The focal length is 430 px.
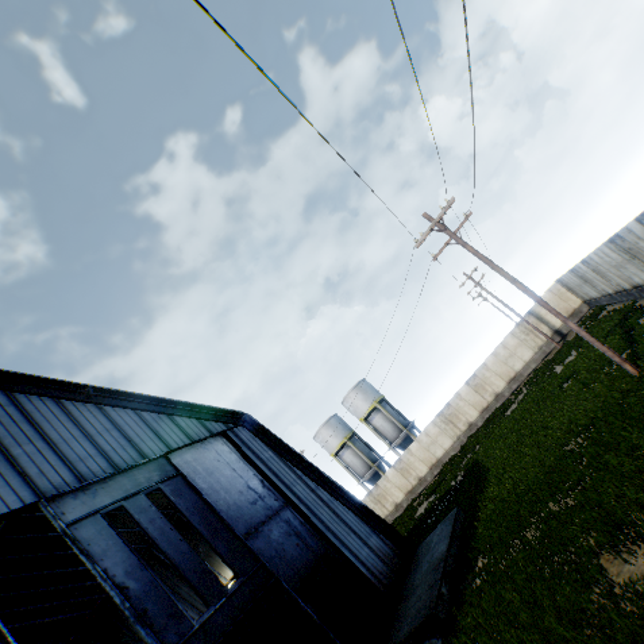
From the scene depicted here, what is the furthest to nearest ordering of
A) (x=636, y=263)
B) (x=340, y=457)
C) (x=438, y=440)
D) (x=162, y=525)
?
(x=340, y=457) → (x=438, y=440) → (x=636, y=263) → (x=162, y=525)

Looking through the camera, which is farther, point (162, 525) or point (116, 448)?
point (116, 448)

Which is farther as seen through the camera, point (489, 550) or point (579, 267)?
point (579, 267)

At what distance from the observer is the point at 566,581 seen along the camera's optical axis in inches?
347

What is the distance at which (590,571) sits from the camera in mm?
7983

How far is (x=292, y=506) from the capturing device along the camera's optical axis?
1861cm

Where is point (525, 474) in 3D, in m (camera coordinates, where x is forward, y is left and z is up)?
(16.44, -8.23, -6.18)

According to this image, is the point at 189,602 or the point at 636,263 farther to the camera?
the point at 189,602

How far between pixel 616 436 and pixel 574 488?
2.01m

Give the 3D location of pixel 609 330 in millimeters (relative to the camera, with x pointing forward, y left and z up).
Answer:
(21430, -15152, -463)

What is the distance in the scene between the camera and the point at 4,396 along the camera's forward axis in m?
15.2

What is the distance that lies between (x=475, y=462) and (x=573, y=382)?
31.2ft

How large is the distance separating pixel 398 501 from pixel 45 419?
34091mm

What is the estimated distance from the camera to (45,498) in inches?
497

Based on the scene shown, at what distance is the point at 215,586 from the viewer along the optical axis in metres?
13.3

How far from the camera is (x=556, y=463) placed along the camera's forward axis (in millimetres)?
14407

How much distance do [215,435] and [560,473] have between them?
14222 mm

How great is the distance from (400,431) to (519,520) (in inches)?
1368

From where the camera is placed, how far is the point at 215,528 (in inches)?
599

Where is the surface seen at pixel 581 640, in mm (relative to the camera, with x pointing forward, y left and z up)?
(7080, -4644, -5720)

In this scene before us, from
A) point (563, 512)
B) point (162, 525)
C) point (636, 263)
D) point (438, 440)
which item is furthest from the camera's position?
point (438, 440)

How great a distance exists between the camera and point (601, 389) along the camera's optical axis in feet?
51.2

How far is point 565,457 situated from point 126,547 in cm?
1459
